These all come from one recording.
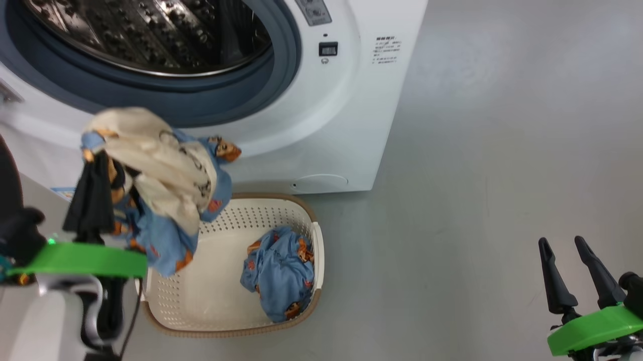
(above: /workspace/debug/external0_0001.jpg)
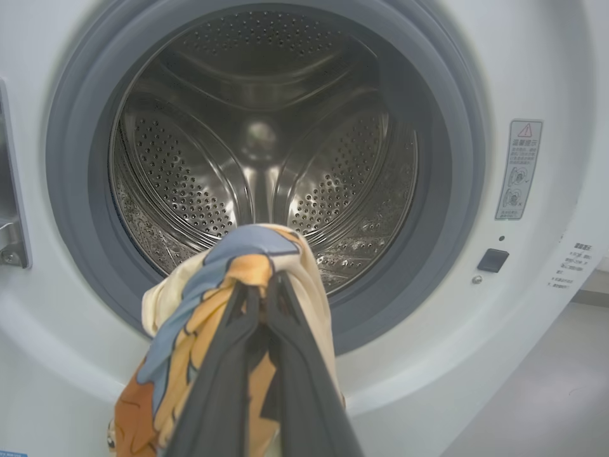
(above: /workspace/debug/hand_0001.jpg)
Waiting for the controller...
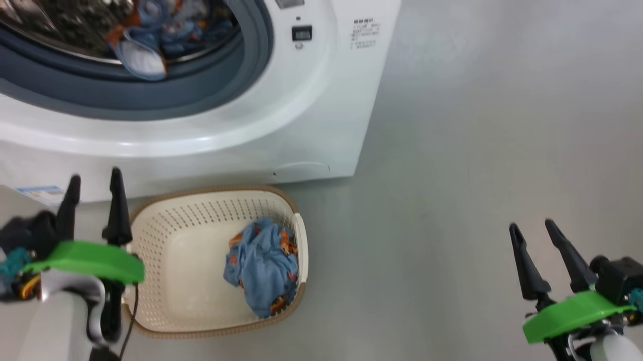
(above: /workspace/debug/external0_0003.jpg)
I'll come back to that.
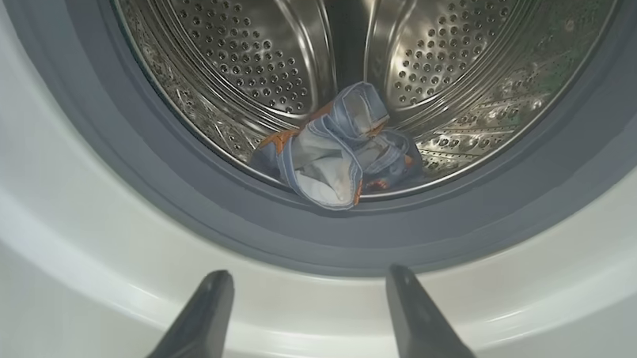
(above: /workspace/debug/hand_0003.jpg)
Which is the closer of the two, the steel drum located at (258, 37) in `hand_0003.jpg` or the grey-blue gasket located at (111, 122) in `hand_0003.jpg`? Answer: grey-blue gasket
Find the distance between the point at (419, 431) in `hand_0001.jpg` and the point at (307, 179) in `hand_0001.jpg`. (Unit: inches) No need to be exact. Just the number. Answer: 16
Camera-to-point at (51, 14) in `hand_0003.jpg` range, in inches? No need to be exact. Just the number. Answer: 7
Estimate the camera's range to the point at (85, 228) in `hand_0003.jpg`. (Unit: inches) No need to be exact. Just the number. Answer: 9
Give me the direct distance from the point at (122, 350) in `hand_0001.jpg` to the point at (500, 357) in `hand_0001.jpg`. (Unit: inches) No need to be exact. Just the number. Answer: 15
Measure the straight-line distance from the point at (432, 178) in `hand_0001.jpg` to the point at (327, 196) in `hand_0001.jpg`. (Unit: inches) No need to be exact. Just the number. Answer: 13
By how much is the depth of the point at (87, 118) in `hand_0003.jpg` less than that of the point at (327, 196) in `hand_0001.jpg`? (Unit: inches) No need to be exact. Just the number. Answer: 17
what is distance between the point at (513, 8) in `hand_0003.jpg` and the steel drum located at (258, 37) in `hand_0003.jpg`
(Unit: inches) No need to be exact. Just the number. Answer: 13
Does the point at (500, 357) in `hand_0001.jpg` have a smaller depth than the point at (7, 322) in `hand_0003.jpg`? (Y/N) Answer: N
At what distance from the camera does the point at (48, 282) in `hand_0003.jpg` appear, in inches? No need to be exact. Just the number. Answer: 9
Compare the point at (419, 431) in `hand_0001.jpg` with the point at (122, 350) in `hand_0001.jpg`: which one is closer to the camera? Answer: point at (122, 350) in `hand_0001.jpg`
